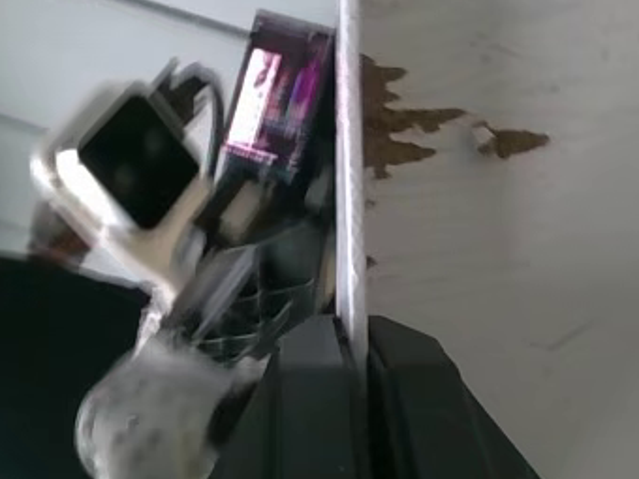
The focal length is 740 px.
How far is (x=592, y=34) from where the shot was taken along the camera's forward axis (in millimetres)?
141

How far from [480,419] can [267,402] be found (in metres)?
0.021

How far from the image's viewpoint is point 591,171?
0.429ft

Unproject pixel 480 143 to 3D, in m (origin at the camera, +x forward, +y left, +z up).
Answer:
(0.131, -0.028, 0.017)

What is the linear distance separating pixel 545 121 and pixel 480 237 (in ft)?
0.084

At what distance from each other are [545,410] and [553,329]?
1.3cm

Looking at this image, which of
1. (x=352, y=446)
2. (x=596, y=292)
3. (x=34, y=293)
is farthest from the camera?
(x=34, y=293)

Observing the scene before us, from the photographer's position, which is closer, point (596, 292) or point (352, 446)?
point (352, 446)

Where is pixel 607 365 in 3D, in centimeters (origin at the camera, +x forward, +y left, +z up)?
(11.9, -4.6, -2.0)

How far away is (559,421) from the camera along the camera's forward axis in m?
0.115

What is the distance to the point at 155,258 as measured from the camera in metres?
0.259

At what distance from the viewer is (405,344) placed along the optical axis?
0.085m

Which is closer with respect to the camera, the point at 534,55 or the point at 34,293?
the point at 534,55

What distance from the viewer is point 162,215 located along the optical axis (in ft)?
0.854

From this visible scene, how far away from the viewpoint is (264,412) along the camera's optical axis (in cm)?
7.5

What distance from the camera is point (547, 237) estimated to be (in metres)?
0.126

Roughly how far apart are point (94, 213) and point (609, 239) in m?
0.181

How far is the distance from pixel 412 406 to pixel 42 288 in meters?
0.846

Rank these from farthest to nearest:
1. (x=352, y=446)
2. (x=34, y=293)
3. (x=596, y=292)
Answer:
(x=34, y=293), (x=596, y=292), (x=352, y=446)

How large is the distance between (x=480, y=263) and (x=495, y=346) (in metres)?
0.014

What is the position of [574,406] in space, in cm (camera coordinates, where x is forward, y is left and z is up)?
(11.6, -4.0, -2.6)

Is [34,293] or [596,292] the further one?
[34,293]

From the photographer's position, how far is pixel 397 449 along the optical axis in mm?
70
